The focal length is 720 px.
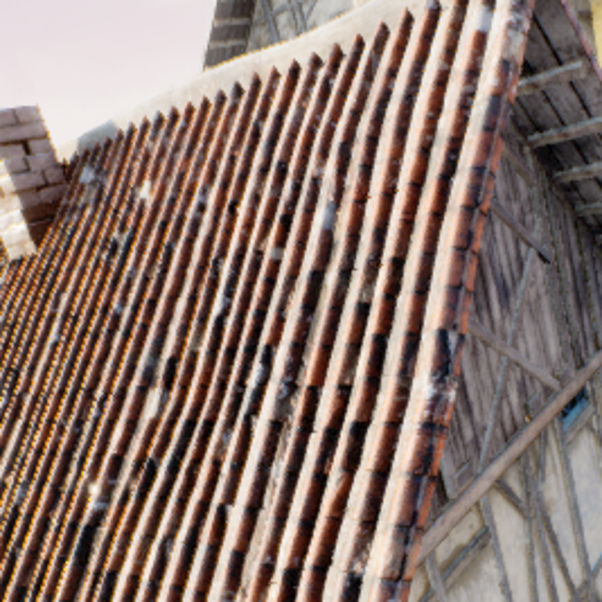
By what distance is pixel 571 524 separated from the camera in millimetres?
6078

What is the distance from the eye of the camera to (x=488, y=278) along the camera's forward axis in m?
4.79

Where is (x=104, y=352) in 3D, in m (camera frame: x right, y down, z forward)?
(-1.34, 0.39, 5.09)

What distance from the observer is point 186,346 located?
455 cm

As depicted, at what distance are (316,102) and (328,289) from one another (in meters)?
1.44

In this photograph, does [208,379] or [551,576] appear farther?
[551,576]

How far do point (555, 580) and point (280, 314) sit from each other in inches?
145

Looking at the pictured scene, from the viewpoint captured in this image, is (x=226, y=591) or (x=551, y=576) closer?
(x=226, y=591)

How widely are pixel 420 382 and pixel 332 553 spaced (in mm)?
849

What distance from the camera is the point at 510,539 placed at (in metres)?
5.24

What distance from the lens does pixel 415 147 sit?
388cm

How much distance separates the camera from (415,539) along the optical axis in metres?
2.83

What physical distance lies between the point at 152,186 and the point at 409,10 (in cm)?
232

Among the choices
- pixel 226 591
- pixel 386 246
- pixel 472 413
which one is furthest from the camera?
pixel 472 413

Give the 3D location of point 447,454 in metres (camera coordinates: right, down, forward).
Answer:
(0.89, 0.93, 4.17)

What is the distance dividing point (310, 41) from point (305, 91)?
393 millimetres

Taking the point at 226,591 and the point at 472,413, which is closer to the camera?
the point at 226,591

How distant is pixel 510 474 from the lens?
17.5 ft

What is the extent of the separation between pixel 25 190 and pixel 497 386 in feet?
14.4

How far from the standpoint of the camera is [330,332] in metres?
3.71

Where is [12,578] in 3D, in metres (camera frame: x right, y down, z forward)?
(-1.85, 1.80, 4.57)

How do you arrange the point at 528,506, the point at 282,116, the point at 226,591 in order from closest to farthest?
the point at 226,591, the point at 282,116, the point at 528,506

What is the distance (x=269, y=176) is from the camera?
15.7 ft
